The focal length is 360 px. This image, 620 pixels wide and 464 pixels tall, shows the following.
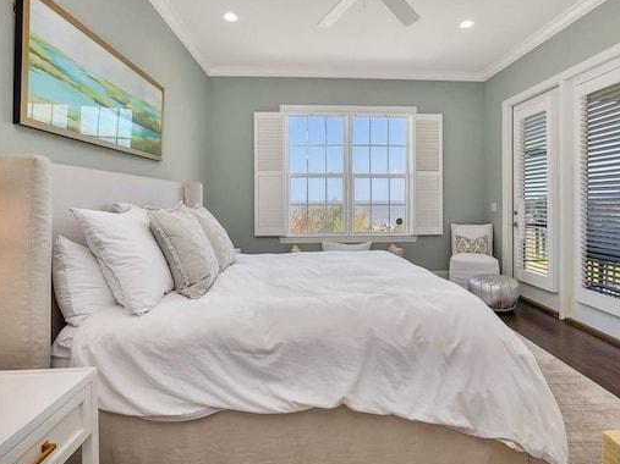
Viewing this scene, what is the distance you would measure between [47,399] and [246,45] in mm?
3737

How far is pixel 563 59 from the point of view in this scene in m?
3.22

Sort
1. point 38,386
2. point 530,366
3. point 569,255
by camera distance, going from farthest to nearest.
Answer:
point 569,255
point 530,366
point 38,386

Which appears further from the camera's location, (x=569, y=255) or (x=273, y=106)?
(x=273, y=106)

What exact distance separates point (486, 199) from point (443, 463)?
407 cm

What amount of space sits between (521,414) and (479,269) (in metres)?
3.04

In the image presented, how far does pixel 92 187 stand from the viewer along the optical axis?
1922 mm

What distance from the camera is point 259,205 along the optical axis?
4.60 meters

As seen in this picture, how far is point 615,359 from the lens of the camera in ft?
8.10

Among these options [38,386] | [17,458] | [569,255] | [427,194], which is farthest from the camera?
[427,194]

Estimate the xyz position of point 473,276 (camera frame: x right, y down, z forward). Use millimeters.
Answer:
(1772, 479, 3772)

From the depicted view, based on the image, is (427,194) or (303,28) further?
(427,194)

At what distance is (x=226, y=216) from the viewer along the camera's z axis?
182 inches

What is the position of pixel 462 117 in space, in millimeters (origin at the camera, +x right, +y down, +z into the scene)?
(2067, -1543, 4680)

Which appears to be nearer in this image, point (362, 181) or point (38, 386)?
point (38, 386)

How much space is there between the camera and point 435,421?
129 centimetres

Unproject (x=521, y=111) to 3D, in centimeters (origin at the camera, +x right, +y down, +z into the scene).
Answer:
(243, -138, 394)

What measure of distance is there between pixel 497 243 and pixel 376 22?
300 centimetres

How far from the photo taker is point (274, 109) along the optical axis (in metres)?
4.55

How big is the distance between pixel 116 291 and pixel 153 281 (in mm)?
147

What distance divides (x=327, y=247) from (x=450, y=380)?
10.6ft

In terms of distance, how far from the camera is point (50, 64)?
5.81 ft

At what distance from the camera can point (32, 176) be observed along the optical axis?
131cm
